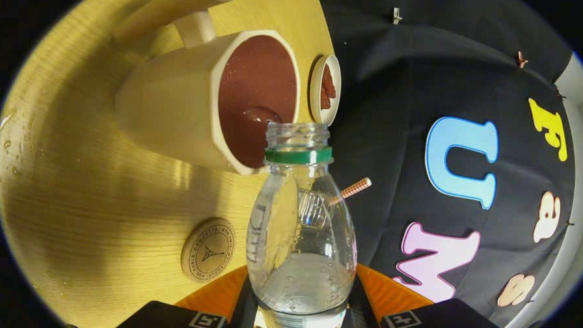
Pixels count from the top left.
Q1. How far does the camera sit from the cream cup at (207, 106), in millimetres?
A1. about 65 millimetres

Q2. Is the distance from the camera to the spot at pixel (204, 317) greater than the distance to the round cork coaster at (207, 250)?
A2. no

Q3. How much distance separates the camera from the spot at pixel (172, 280), in millimetres?
A3. about 168 millimetres

Q4. Find the depth of the spot at pixel (352, 145). Use millimetres.
A4. about 667 millimetres

Q5. Is the distance from the camera to the spot at pixel (334, 156) smaller than the distance from the camera to the spot at pixel (298, 282)?
A5. no

Q6. How far does the spot at pixel (471, 177) lie from the point of view of this shot, in millimetres?
A6. about 500 millimetres

